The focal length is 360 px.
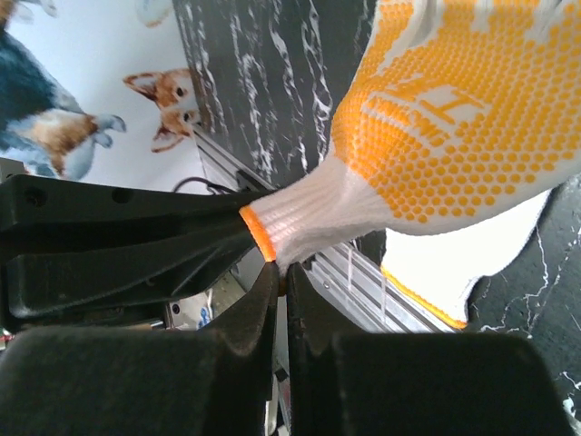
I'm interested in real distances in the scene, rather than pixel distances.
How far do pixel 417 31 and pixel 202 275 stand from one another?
17.3 centimetres

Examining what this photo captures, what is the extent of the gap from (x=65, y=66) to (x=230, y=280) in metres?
0.548

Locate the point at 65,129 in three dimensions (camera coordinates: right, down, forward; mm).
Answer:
(-379, -156, 592)

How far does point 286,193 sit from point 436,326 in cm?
19.3

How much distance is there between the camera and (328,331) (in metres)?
0.077

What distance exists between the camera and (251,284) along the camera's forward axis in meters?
0.784

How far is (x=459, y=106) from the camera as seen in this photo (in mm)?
143

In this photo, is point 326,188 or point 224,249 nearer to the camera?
point 326,188

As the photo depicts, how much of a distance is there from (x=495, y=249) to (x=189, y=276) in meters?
0.171

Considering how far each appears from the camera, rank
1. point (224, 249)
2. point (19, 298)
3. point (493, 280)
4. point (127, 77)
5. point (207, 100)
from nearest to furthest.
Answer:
point (19, 298)
point (224, 249)
point (493, 280)
point (207, 100)
point (127, 77)

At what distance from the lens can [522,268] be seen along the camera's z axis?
199mm

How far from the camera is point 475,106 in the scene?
0.464 ft

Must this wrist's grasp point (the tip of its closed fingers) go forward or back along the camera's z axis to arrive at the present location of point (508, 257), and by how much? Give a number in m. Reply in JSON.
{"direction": "forward", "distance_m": 0.047}

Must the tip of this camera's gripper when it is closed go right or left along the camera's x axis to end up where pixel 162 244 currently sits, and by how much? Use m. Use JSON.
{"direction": "left", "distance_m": 0.055}

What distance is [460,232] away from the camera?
215mm

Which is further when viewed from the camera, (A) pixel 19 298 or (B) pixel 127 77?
(B) pixel 127 77

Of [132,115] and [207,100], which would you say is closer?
[207,100]

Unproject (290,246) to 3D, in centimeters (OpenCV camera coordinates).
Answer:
(0.0, 1.0, 14.4)

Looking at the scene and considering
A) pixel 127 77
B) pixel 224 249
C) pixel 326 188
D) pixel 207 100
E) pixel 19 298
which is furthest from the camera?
pixel 127 77

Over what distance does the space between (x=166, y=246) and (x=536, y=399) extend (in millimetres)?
152

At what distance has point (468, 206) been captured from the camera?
0.447ft

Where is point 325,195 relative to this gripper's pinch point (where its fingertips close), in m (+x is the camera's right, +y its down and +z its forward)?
(0.018, -0.031, 0.012)

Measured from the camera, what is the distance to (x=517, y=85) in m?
0.139

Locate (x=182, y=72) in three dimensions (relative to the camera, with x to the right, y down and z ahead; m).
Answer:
(-0.199, -0.275, 0.650)

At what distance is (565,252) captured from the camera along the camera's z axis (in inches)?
6.90

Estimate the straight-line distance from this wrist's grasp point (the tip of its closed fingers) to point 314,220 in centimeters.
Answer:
2.4

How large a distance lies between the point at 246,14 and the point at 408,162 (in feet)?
0.980
